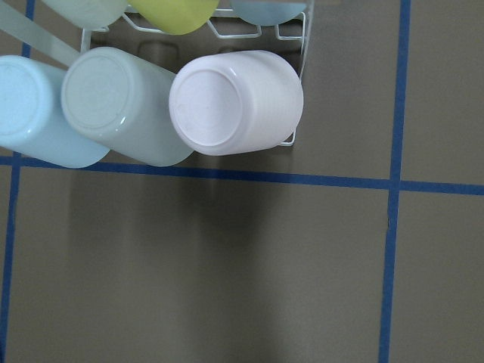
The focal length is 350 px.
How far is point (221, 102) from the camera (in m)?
0.20
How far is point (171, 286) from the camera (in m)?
0.36
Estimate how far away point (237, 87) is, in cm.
19.4
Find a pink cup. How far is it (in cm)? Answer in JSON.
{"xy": [234, 102], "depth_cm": 19.6}
